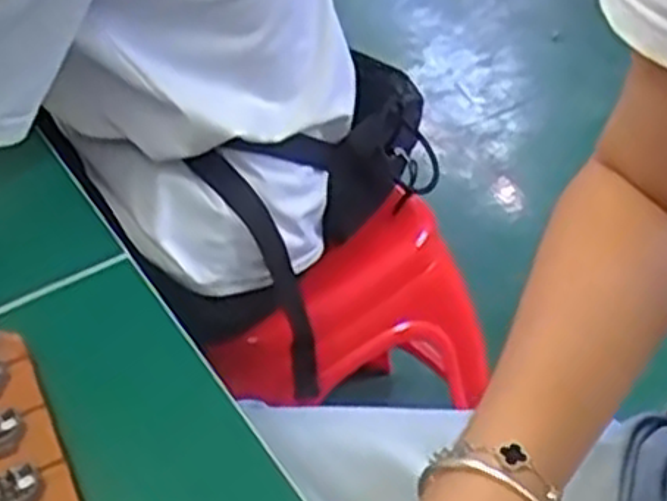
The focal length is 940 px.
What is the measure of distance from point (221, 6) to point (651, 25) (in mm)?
391

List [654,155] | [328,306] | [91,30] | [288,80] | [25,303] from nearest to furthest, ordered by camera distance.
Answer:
[654,155]
[25,303]
[91,30]
[288,80]
[328,306]

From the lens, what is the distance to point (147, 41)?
64.1 centimetres

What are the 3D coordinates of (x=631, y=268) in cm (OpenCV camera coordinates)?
(12.3, 0.8, 38.5)

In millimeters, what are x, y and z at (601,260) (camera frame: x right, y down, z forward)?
(112, 5, 388)

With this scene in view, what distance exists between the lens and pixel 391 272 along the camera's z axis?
0.902 meters

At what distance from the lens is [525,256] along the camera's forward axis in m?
1.715

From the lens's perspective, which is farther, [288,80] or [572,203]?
[288,80]

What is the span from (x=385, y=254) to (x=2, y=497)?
528 millimetres

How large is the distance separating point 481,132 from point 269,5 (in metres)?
1.185

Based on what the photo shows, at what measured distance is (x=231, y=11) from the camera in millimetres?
671

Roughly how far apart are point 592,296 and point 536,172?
1.453 m

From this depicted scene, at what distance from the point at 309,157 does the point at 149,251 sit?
15.2cm

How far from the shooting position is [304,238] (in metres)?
0.796

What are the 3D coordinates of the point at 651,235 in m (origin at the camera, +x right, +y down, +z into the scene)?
(0.133, -0.006, 0.391)

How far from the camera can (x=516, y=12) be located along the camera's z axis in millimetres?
2195

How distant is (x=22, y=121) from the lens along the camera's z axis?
61.9 centimetres

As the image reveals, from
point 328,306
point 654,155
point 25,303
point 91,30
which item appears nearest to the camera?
point 654,155

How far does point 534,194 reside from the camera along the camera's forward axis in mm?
1763

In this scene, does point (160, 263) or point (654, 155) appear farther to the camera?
point (160, 263)

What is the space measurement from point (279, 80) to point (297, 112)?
0.100 feet

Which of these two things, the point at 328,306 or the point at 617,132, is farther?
the point at 328,306

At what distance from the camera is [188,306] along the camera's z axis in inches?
29.36
